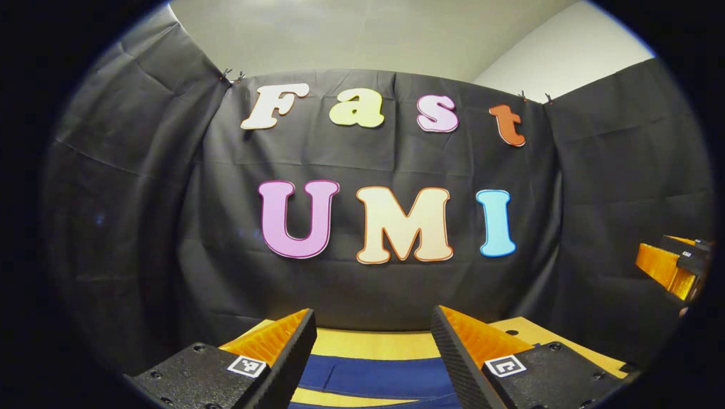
point (x=358, y=55) z-depth:
66.0 inches
point (x=355, y=51) z-depth:
64.0 inches
point (x=264, y=132) z-depth:
33.4 inches
point (x=446, y=286) z-depth:
28.4 inches
point (x=255, y=205) z-depth:
31.4 inches
point (x=363, y=245) z-depth:
29.7 inches
camera depth of point (x=335, y=360):
20.0 inches
